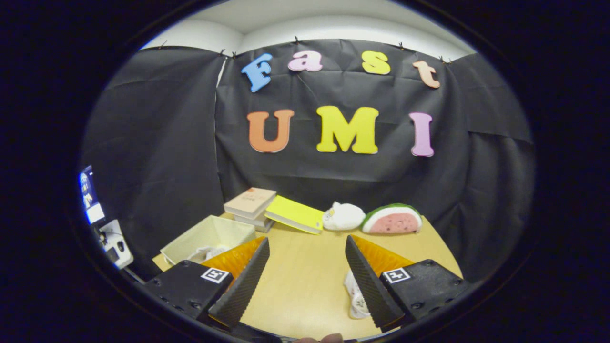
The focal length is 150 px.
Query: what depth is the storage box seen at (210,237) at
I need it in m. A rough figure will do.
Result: About 0.44 metres.
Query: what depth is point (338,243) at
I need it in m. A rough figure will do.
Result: About 0.56 metres.
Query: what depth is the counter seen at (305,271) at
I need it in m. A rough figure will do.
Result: About 0.40 metres.
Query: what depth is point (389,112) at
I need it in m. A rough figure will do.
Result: About 0.72 metres.
